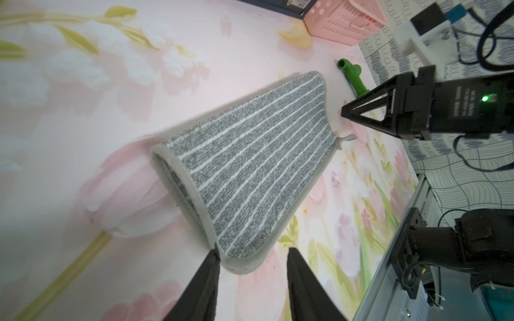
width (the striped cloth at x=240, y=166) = 12.3 cm
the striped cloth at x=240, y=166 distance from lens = 17.1 cm
